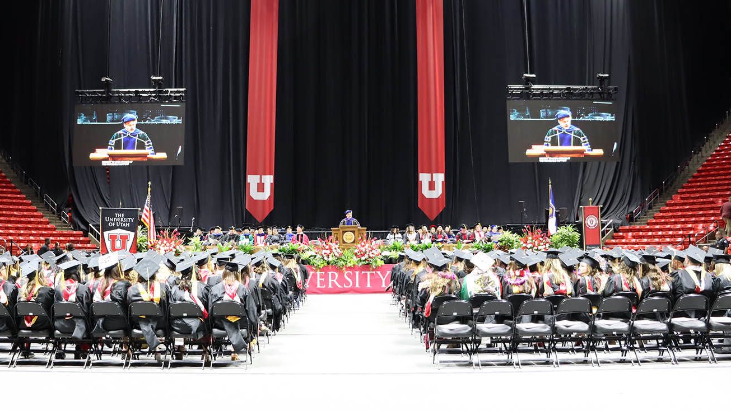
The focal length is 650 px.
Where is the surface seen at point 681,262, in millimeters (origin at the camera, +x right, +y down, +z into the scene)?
(4471, 811, 9229)

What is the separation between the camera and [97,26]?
23.6 metres

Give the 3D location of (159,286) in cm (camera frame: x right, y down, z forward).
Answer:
(-242, 96, 754)

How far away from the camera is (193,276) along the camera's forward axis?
26.0ft

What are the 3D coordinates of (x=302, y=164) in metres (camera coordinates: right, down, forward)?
(-2.40, -1.57, 24.61)

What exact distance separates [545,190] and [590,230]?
6.54 meters

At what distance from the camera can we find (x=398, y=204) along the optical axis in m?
24.6

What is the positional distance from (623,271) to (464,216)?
50.7 feet

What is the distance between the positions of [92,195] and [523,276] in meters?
19.0

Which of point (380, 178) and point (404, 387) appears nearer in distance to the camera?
point (404, 387)

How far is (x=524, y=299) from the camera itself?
7.53 m

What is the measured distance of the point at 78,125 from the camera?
1997 cm

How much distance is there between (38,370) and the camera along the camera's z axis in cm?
705

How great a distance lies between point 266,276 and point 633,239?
15033mm

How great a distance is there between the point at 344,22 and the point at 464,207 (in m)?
8.54

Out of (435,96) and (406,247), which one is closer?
(406,247)

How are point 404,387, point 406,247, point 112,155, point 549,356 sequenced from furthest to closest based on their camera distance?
1. point 112,155
2. point 406,247
3. point 549,356
4. point 404,387

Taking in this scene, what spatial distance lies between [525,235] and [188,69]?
13.8 meters

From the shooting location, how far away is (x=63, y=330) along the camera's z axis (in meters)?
7.32

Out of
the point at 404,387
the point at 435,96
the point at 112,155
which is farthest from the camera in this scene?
the point at 435,96

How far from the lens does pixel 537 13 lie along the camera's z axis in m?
24.6

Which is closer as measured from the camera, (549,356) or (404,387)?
(404,387)

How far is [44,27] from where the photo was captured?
2339 cm
